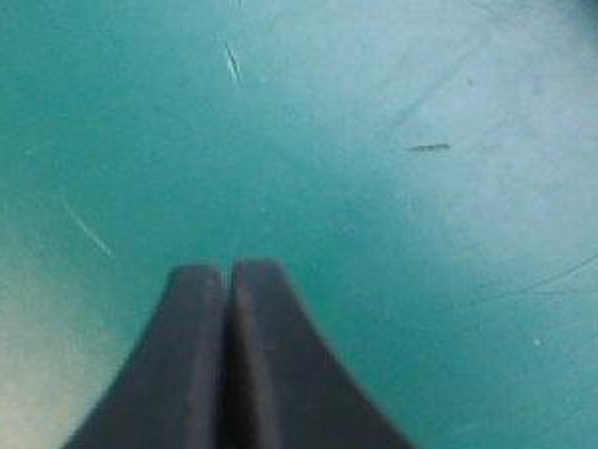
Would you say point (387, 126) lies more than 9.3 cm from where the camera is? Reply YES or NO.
YES.
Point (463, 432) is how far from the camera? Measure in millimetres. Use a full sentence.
The camera is separated from point (463, 432) by 225 mm.
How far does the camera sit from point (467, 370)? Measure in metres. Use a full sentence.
From the lens, point (467, 370) is about 0.224 m away.
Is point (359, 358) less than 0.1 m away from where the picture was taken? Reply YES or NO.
NO.
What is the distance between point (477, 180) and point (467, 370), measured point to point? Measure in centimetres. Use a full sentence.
The distance separating point (477, 180) and point (467, 370) is roughly 4.1 cm.
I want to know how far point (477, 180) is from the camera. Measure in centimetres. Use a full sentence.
Along the camera's viewing axis, point (477, 180) is 22.2 cm out.
